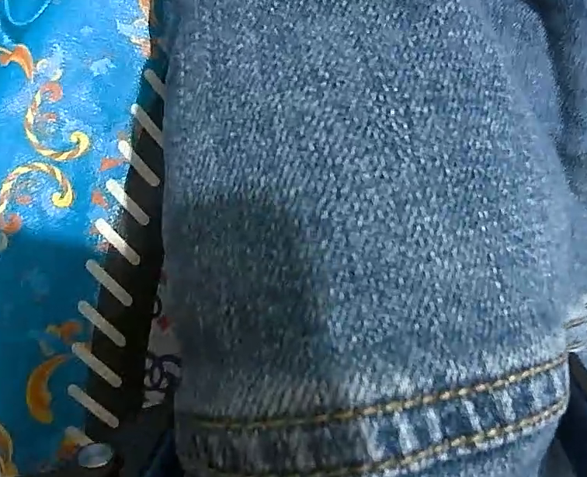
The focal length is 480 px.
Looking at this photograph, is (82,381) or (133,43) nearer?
(82,381)

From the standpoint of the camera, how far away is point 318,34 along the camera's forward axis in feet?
0.24

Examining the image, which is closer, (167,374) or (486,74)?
(486,74)

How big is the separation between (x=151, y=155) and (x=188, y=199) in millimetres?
57

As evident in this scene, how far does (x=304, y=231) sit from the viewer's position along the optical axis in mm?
68

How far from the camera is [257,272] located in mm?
69

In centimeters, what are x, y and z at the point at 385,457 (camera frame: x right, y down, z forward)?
(1.2, 3.0, 6.0)

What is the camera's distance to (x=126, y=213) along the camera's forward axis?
0.12 metres

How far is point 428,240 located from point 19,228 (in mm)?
97

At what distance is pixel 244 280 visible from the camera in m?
0.07

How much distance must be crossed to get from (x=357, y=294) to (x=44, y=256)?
0.08 metres

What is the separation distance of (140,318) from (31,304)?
0.03 m

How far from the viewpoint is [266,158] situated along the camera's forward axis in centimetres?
7.2

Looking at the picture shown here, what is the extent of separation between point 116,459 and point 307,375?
0.142ft

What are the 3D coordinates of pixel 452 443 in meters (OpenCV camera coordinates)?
(0.022, 0.030, 0.062)

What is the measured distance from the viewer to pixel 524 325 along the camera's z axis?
2.71 inches

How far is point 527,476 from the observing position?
0.07 meters

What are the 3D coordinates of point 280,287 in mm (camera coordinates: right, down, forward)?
(-2, 7, 68)

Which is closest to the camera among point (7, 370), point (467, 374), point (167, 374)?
point (467, 374)

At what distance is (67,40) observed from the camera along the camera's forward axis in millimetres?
119

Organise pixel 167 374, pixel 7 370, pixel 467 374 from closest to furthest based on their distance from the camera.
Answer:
1. pixel 467 374
2. pixel 7 370
3. pixel 167 374

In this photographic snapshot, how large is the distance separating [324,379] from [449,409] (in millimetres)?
19
